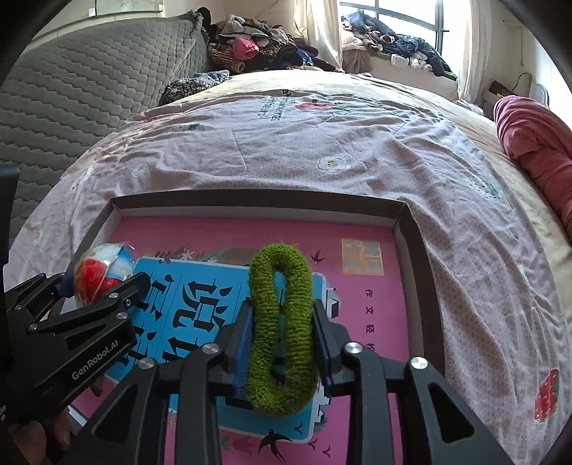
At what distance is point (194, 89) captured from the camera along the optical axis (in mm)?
716

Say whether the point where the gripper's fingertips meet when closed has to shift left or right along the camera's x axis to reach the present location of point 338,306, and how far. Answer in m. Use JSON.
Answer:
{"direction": "right", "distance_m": 0.035}

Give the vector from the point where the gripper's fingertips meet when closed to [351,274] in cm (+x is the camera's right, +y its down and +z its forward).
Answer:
(4.8, -1.9, 2.4)

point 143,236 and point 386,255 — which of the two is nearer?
point 386,255

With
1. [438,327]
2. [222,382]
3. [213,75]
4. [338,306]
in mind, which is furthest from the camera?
[213,75]

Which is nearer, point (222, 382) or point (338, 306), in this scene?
point (222, 382)

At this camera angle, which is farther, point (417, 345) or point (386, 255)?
point (386, 255)

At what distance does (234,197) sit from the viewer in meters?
0.182

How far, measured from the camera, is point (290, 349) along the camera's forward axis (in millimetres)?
91

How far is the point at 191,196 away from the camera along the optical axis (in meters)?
0.186

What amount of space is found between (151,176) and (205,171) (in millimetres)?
83

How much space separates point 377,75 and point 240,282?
2532mm

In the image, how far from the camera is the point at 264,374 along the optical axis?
0.307ft

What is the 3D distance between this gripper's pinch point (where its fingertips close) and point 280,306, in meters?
0.020

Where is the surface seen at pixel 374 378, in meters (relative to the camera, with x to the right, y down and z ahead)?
(0.029, 0.041, 0.058)

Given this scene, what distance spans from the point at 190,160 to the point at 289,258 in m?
0.225

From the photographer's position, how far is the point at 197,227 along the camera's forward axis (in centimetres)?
18.8

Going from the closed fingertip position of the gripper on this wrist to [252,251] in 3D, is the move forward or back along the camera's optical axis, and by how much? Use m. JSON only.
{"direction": "forward", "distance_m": 0.041}

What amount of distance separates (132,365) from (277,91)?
614mm

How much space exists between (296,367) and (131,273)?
14.5 centimetres

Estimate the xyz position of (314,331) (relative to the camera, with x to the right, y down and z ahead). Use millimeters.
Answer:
(14, 36, 92)

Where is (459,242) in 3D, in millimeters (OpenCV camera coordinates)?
(169, -7, 161)

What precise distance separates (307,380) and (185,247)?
0.146 metres

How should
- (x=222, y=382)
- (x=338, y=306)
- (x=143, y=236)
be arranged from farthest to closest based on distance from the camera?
(x=143, y=236)
(x=338, y=306)
(x=222, y=382)

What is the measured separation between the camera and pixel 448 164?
0.241 metres

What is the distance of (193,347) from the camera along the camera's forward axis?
0.414ft

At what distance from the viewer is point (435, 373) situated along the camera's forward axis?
2.10 inches
